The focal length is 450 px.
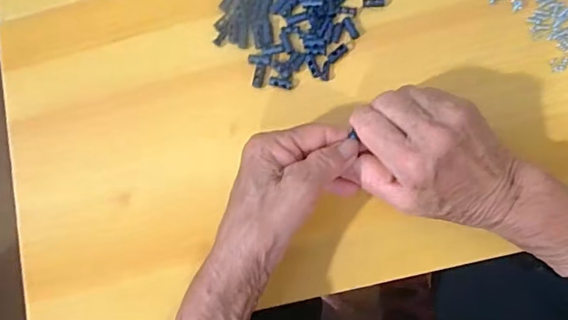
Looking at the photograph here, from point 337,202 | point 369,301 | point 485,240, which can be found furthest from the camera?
point 369,301

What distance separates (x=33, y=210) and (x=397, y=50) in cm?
32.5

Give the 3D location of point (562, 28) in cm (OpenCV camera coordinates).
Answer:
(21.5, -10.2, 32.6)

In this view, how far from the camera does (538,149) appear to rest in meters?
0.315

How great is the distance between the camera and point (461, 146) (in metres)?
0.266

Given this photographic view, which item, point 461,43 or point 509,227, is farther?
point 461,43

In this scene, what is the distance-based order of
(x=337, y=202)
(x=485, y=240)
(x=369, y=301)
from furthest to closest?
(x=369, y=301) → (x=337, y=202) → (x=485, y=240)

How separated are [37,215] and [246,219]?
0.702ft

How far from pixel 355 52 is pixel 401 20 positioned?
0.150 ft

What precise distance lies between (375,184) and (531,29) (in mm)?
177

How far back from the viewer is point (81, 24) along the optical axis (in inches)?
16.34

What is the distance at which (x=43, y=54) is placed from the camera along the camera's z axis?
0.421 metres

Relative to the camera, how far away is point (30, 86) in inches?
16.75

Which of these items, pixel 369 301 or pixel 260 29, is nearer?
pixel 260 29

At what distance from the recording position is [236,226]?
288 millimetres

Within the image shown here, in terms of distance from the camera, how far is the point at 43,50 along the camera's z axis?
0.422 metres

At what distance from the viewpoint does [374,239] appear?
1.131 feet

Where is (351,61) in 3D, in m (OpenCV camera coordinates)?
(0.056, -0.079, 0.366)

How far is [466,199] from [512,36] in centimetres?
14.7

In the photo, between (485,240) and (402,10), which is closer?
(485,240)

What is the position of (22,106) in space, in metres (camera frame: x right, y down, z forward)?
(-0.215, -0.044, 0.426)

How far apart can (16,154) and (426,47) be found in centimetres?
35.1

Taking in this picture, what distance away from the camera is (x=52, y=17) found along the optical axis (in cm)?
42.0
